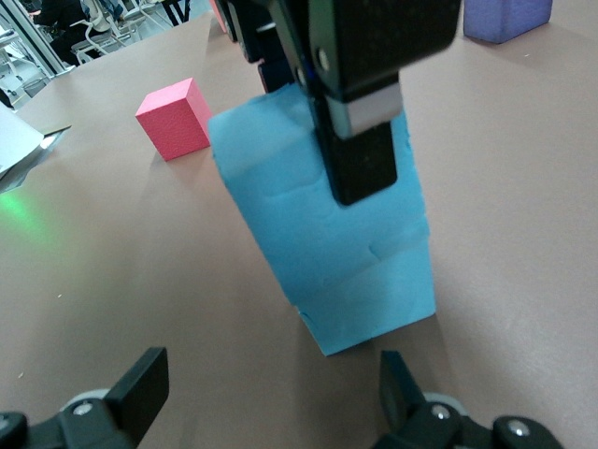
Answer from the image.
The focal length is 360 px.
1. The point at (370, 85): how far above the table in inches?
5 in
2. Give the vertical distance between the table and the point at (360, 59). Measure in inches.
6 in
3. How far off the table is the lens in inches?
7 in
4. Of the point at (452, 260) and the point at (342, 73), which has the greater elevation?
The point at (342, 73)
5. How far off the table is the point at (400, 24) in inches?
6 in
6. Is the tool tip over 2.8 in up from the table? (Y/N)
N
